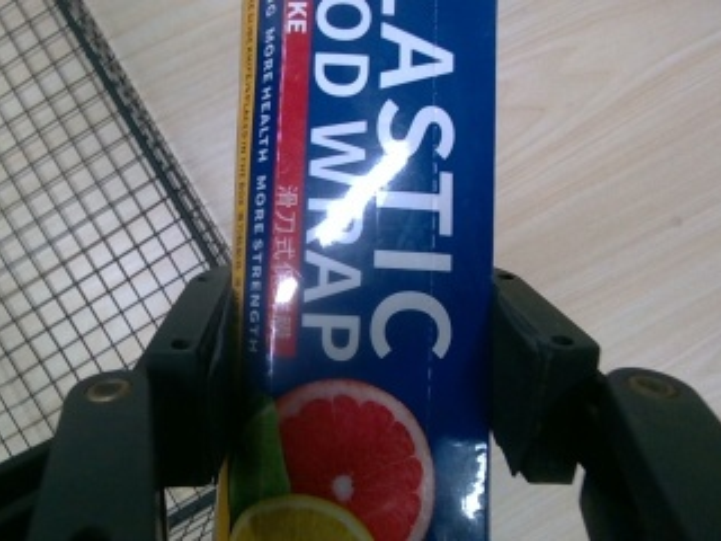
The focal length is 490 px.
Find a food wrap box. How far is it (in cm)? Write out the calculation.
Position in the image: (354, 465)
Edges: (234, 268), (489, 272)
Size in pixels = √((489 - 234)² + (272 - 268)²) = 255 px
True size ≈ 4.6 cm
Distance from the camera = focal length × true size / size in pixels = 490 × 4.6 / 255 = 8.8 cm
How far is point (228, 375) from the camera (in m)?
0.084
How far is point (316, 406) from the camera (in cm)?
8.2
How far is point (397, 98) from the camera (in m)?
0.089
